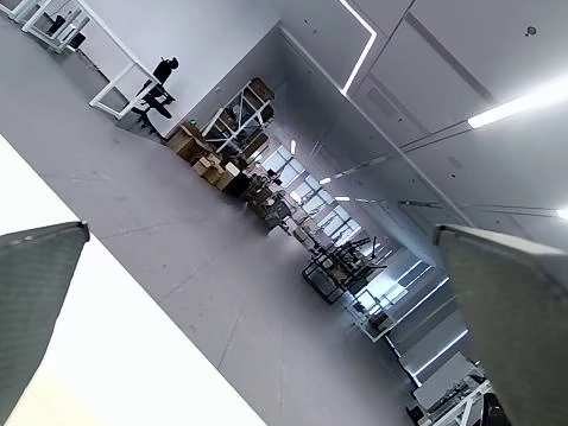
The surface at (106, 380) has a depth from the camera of 299 mm.
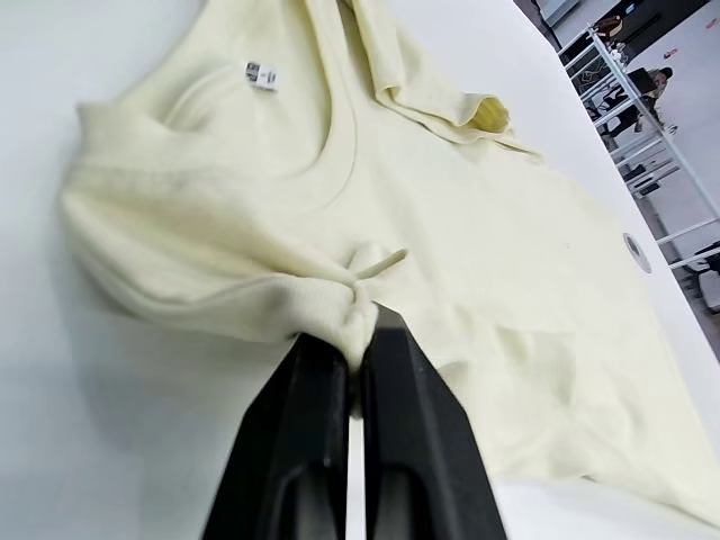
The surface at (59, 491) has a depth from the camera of 78 mm.
